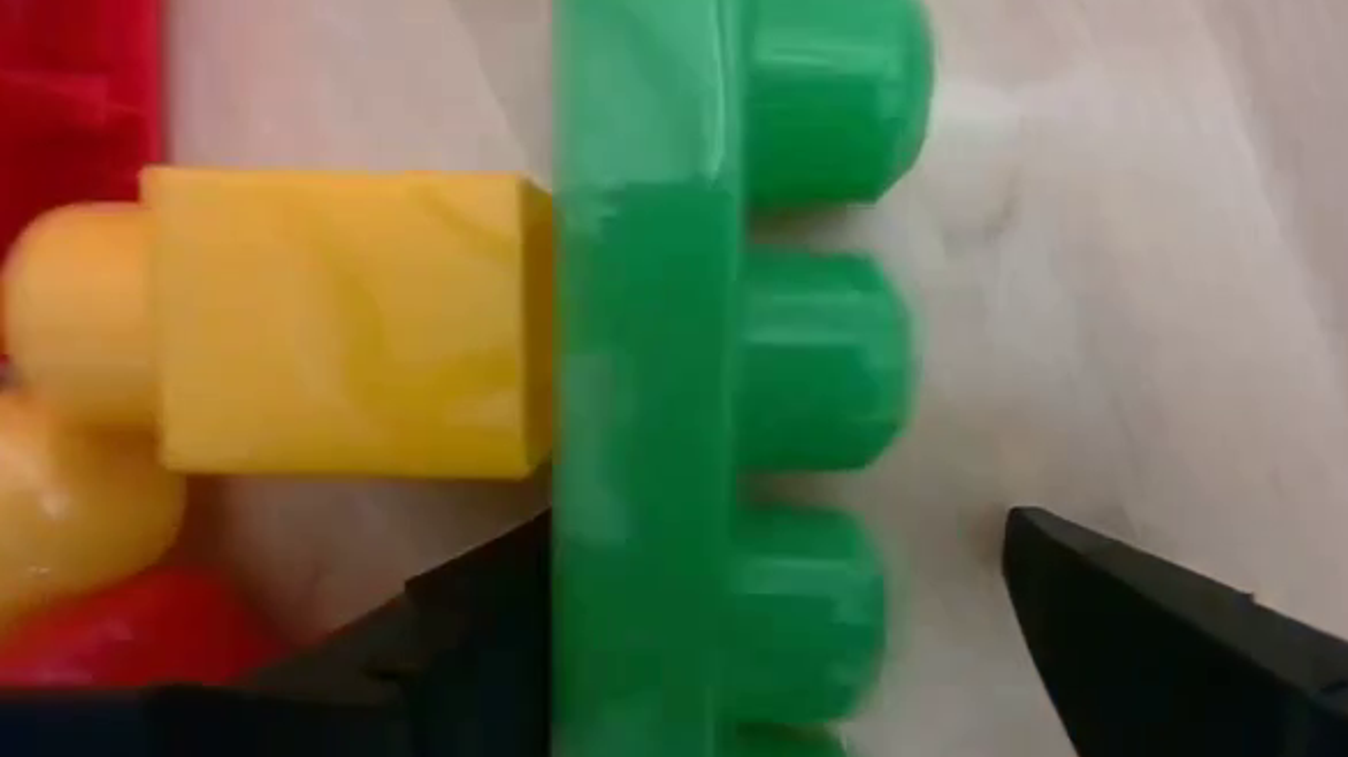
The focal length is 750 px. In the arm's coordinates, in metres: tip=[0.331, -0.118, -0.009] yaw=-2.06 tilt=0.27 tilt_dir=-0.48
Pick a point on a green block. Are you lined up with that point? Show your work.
Green block: at (737, 424)
Spot straight below the gripper: (811, 530)
Error right in the picture ≈ -0.011 m
Error up in the picture ≈ 0.019 m
Picture right, in the arm's axes = (cos(yaw), sin(yaw)) = (cos(-2.06), sin(-2.06)) = (-0.470, -0.883)
Picture up, in the arm's axes = (-sin(yaw), cos(yaw)) = (0.883, -0.470)
Move = error right * picture right + error up * picture up = -0.011 * (-0.470, -0.883) + 0.019 * (0.883, -0.470) = (0.022, 0.001) m
Target = tip + move = (0.331, -0.118) + (0.022, 0.001) = (0.353, -0.117) m
Distance to move = sqrt(0.022^2 + 0.001^2) = 0.022 m
Lined up (within 0.02 m)? 0.022 >= 0.02, so no
